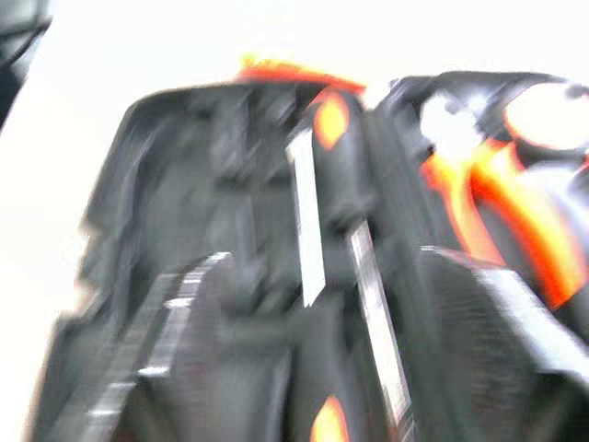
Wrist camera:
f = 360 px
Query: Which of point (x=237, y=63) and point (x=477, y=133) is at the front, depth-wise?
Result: point (x=477, y=133)
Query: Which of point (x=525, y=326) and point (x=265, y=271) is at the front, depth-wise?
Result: point (x=525, y=326)
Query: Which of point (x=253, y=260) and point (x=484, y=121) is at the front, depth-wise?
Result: point (x=253, y=260)
